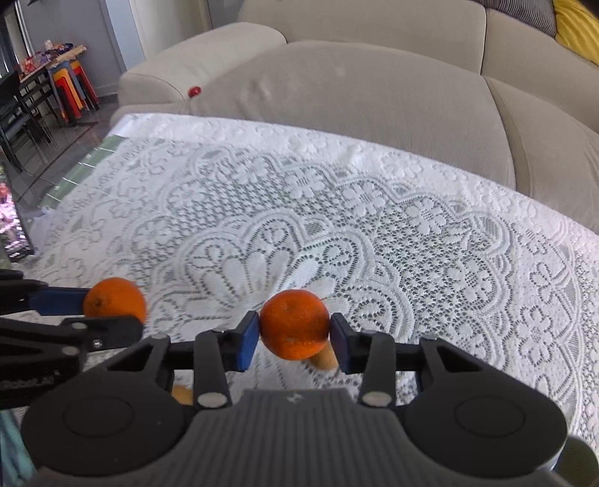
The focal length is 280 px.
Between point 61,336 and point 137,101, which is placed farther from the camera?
point 137,101

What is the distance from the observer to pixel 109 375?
0.183ft

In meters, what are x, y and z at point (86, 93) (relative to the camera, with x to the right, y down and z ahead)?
(-1.850, -1.409, 1.664)

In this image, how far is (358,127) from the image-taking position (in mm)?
415

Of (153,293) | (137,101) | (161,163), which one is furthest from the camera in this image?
(137,101)

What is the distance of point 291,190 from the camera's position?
32.8cm

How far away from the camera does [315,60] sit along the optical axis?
61.3cm

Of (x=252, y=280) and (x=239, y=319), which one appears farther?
(x=252, y=280)

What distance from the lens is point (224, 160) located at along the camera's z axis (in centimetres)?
37.6

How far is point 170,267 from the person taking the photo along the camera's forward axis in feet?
0.904

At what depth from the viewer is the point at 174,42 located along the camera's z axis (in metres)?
1.813

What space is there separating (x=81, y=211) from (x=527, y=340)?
611 mm

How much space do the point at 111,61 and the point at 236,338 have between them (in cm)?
255.7

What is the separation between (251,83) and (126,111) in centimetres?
39.5

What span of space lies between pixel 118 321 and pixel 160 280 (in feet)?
0.486

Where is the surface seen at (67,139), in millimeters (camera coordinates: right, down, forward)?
(-1901, -939, 1620)

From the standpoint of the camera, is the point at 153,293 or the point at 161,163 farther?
the point at 161,163

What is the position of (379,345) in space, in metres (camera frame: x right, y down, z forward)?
(0.028, 0.031, 0.088)

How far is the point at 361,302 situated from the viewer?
240 millimetres

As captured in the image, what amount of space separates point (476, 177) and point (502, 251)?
13.1cm

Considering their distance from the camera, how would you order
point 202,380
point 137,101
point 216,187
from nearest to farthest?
point 202,380
point 216,187
point 137,101

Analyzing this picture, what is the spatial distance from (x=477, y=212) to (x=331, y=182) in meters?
0.186

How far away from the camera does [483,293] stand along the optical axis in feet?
0.755
